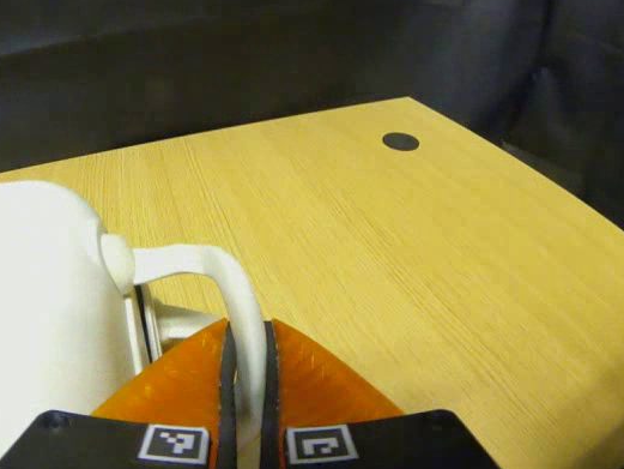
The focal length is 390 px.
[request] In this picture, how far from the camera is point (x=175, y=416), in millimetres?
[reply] about 85mm
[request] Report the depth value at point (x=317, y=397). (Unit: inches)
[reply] about 3.9in
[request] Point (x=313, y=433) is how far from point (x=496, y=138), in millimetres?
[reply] about 869mm
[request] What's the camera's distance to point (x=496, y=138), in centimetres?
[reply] about 78.0cm
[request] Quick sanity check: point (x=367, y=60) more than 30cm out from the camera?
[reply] yes
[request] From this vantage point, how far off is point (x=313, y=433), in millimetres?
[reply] about 78mm
